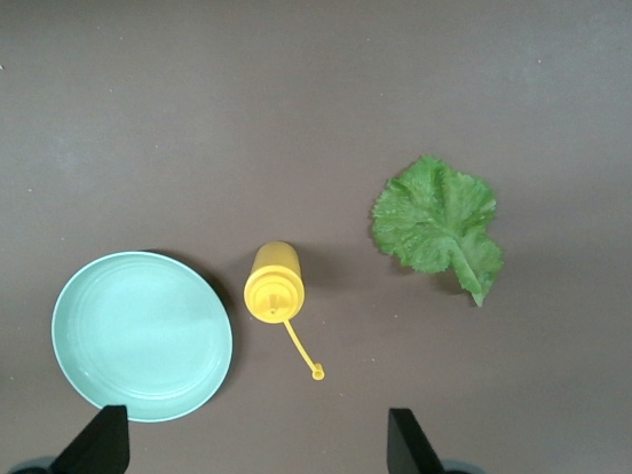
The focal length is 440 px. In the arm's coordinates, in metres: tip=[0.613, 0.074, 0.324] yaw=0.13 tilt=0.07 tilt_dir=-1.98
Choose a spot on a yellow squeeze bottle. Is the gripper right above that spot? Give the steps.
Yellow squeeze bottle: at (274, 286)
Where the gripper would land: (283, 295)
Error right in the picture: about -0.006 m
Error up in the picture: about 0.007 m
Picture right, in the arm's axes = (cos(yaw), sin(yaw)) = (cos(0.13), sin(0.13)) = (0.992, 0.130)
Picture up, in the arm's axes = (-sin(yaw), cos(yaw)) = (-0.130, 0.992)
Move = error right * picture right + error up * picture up = -0.006 * (0.992, 0.130) + 0.007 * (-0.130, 0.992) = (-0.007, 0.006) m
Target = tip + move = (0.613, 0.074) + (-0.007, 0.006) = (0.606, 0.080) m
Length of the move = sqrt((-0.007)^2 + 0.006^2) = 0.009 m
Lined up (within 0.02 m)? 0.009 < 0.02, so yes
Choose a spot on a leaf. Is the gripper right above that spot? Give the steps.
Leaf: at (434, 210)
Where the gripper would land: (283, 295)
Error right in the picture: about 0.152 m
Error up in the picture: about 0.054 m
Picture right, in the arm's axes = (cos(yaw), sin(yaw)) = (cos(0.13), sin(0.13)) = (0.992, 0.130)
Picture up, in the arm's axes = (-sin(yaw), cos(yaw)) = (-0.130, 0.992)
Move = error right * picture right + error up * picture up = 0.152 * (0.992, 0.130) + 0.054 * (-0.130, 0.992) = (0.144, 0.073) m
Target = tip + move = (0.613, 0.074) + (0.144, 0.073) = (0.757, 0.147) m
Length of the move = sqrt(0.144^2 + 0.073^2) = 0.161 m
Lined up (within 0.02 m)? 0.161 >= 0.02, so no
